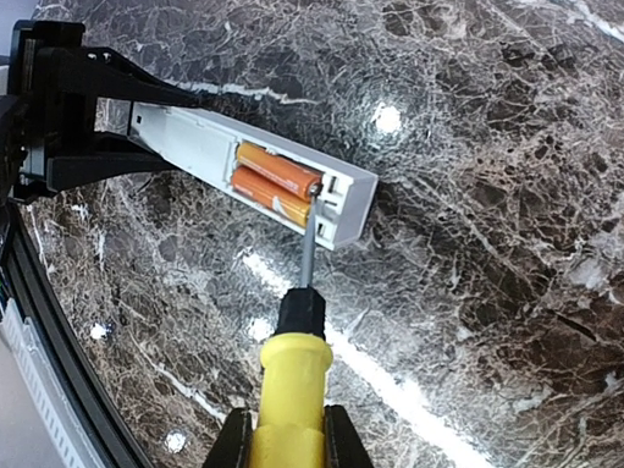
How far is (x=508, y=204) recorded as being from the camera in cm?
14.4

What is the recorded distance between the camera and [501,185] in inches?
5.72

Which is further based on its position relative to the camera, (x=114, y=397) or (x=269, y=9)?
(x=114, y=397)

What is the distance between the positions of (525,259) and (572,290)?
2.1 centimetres

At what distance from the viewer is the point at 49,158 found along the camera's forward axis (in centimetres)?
18.3

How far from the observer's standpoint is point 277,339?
0.103 meters

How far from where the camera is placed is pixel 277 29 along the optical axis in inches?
8.06

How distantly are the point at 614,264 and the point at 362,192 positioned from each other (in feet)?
0.325

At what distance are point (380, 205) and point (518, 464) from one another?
0.391 ft

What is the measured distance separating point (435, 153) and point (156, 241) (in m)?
0.169

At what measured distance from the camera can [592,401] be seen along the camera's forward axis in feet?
0.396

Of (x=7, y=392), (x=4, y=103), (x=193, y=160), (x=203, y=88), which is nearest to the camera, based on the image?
(x=4, y=103)

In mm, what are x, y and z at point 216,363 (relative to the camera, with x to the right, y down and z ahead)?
(-50, 69, 210)

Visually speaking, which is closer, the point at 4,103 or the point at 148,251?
the point at 4,103

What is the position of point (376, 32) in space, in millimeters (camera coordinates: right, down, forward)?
(31, -91, 175)

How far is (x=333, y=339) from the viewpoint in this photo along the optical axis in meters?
0.177

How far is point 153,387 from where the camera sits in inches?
9.32

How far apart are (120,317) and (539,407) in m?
0.247

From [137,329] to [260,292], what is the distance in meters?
0.105

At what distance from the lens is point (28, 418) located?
342 millimetres

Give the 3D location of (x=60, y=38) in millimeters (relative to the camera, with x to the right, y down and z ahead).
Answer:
(-131, -102, 175)

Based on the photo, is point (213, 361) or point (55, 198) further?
point (55, 198)

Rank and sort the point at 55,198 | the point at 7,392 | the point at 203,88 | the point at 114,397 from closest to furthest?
the point at 203,88
the point at 114,397
the point at 55,198
the point at 7,392
